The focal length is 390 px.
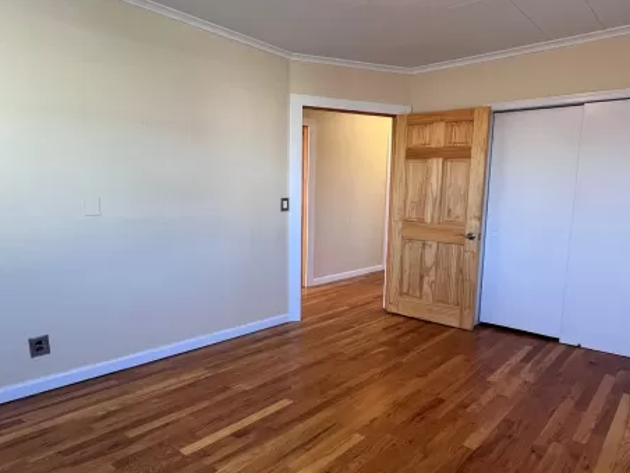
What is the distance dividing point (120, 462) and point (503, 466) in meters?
1.76

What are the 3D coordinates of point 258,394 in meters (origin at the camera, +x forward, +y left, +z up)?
(2.53, 0.31, -0.97)

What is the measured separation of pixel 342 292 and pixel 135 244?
2.59 metres

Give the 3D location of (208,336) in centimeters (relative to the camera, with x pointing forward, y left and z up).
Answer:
(337, 80, -80)

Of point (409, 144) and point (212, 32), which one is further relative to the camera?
point (409, 144)

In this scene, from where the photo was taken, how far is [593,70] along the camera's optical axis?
2.65 metres

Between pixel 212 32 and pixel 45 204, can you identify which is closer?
pixel 45 204

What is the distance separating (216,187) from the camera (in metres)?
3.27

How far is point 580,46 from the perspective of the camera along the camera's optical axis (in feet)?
8.85

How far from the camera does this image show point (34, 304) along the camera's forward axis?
263cm

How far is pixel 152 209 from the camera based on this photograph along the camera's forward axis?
2984 millimetres

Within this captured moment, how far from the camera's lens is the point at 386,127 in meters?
5.78

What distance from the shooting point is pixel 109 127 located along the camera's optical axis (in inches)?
109

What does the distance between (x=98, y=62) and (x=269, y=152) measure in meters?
1.30

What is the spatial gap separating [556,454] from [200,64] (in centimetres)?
333

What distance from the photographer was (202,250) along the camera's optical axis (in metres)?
3.27

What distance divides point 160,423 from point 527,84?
3491 mm

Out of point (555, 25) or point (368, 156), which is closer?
point (555, 25)

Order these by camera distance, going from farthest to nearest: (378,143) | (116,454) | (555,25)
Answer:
(378,143) → (555,25) → (116,454)

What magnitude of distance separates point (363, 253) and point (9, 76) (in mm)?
4287

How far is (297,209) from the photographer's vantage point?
148 inches

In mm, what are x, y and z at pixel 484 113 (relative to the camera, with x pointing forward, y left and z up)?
(3160, -1465, 1053)

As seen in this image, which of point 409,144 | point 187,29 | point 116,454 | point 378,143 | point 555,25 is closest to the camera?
point 116,454
